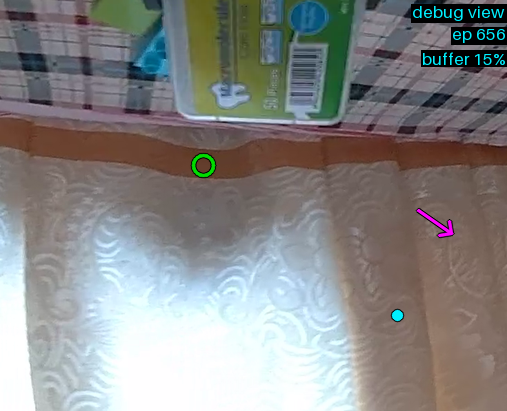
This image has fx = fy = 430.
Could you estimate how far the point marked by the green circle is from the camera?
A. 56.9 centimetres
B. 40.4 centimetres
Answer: B
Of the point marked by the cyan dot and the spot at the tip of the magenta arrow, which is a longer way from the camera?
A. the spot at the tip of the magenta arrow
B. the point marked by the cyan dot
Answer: A
